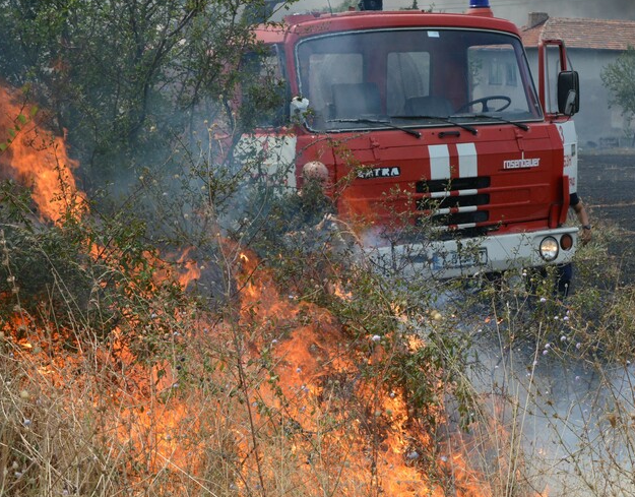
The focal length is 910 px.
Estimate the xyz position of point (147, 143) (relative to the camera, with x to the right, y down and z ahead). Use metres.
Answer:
(-1.24, -0.77, 6.69)

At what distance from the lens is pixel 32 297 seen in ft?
16.6

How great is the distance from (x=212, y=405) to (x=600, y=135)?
5089 cm

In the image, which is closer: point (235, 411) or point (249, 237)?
point (235, 411)

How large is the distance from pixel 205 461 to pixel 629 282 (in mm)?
6449

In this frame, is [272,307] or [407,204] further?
[407,204]

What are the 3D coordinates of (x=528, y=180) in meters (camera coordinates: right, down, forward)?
(1.67, -0.54, 7.18)

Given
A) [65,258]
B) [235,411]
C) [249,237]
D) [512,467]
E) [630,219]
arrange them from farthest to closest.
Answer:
[630,219] → [249,237] → [65,258] → [235,411] → [512,467]

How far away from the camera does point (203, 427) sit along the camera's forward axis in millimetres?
3651

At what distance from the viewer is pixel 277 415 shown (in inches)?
160

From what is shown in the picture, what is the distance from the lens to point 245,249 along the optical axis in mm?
5858

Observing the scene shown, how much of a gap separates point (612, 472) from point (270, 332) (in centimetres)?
182

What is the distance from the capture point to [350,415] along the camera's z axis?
4.15 meters

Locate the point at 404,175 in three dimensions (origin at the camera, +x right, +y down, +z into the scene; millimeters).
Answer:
(633, -530, 6607)

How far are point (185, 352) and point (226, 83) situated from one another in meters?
3.01

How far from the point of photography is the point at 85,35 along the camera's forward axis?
6.61m

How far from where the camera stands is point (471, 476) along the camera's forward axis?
13.6 ft

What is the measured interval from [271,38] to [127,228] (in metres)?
2.83

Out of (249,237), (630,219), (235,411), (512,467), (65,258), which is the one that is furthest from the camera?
(630,219)

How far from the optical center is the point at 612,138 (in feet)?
166

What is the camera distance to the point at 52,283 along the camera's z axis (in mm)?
5081

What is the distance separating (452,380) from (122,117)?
10.8 ft

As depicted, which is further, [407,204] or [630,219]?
[630,219]
